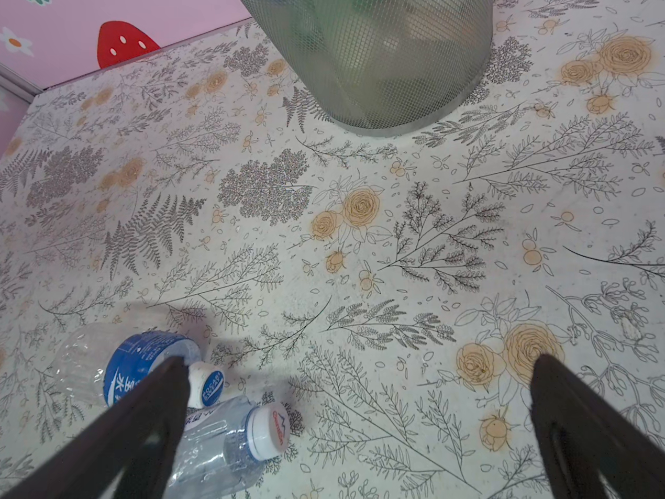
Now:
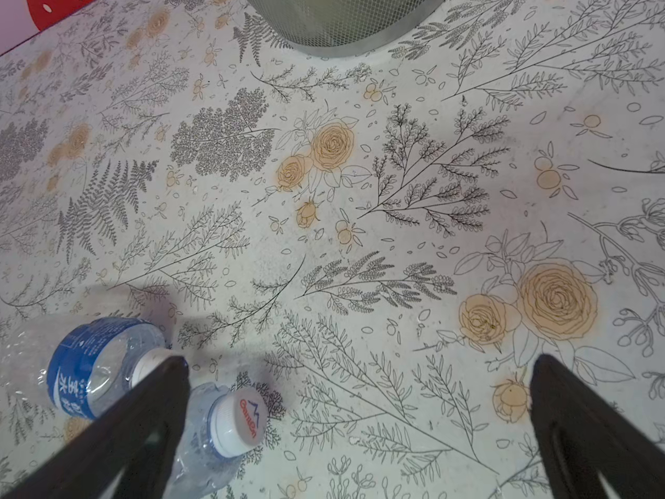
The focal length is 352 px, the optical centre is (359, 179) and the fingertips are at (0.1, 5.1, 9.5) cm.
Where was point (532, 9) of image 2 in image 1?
[527, 123]
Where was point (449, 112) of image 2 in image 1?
[458, 194]
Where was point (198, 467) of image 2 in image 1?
[223, 471]
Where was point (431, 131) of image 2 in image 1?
[443, 207]
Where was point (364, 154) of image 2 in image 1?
[387, 217]
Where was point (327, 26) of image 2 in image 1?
[367, 114]
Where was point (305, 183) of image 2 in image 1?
[335, 235]
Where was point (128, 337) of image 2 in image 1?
[179, 349]
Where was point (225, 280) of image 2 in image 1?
[258, 310]
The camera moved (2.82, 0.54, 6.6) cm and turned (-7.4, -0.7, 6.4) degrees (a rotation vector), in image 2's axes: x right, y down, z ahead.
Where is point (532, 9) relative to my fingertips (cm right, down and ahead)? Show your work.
Same point in image 1: (527, 123)
Lens distortion: small, but non-square pixels can throw off triangulation
Depth by eye: about 25.4 cm
Right of the camera: about 12.5 cm
Down from the camera: about -11.4 cm
From the fingertips = (right, down, depth) - fingertips = (12.5, -11.4, 25.4) - (0.1, 5.1, 9.5) = (12.4, -16.5, 15.9) cm
Is that point where the fingertips would close? no
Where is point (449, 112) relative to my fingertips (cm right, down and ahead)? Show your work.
Same point in image 1: (458, 194)
Lens distortion: small, but non-square pixels can throw off triangulation
Depth by eye: about 25.6 cm
Right of the camera: about 6.6 cm
Down from the camera: about -4.5 cm
From the fingertips = (right, down, depth) - fingertips = (6.6, -4.5, 25.6) - (0.1, 5.1, 9.5) = (6.5, -9.6, 16.1) cm
Is that point where the fingertips would close? no
